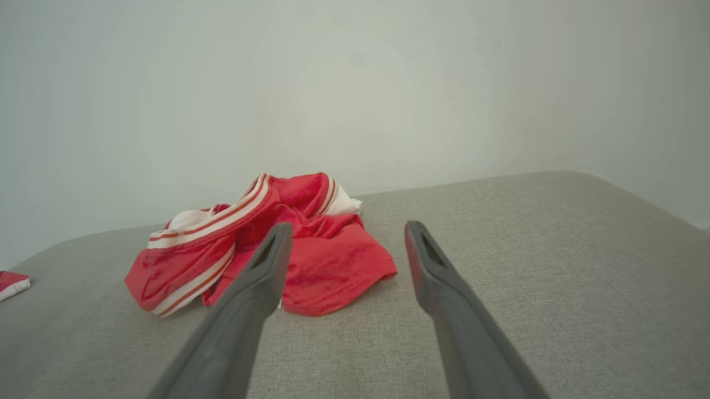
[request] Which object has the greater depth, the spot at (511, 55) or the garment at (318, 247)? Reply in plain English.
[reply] The spot at (511, 55) is the farther one.
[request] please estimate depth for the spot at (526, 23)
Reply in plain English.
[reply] It's 523 millimeters away.
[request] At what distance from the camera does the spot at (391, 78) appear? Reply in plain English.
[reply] Somewhere near 573 millimeters.
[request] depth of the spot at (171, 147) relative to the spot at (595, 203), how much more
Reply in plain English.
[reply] The gap is 306 millimeters.
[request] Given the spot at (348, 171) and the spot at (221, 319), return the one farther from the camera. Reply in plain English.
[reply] the spot at (348, 171)
